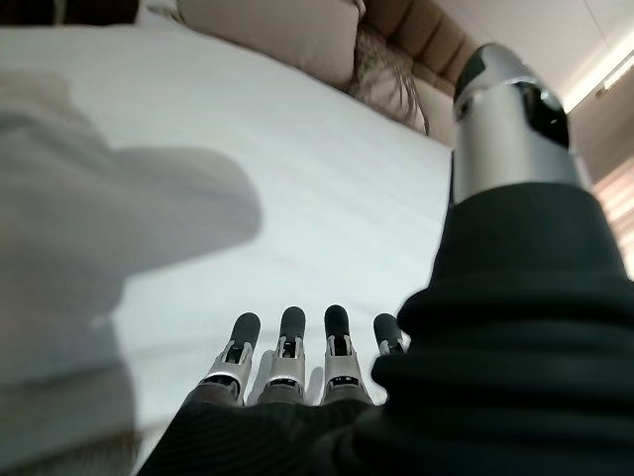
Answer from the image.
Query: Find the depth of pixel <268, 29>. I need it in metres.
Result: 0.89
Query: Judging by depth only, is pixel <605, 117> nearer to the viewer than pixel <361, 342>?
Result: no
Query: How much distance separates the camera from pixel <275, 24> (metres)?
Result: 0.90
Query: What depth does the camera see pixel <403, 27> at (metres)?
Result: 1.31
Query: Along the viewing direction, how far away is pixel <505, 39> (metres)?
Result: 1.70
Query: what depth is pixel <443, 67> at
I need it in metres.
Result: 1.50
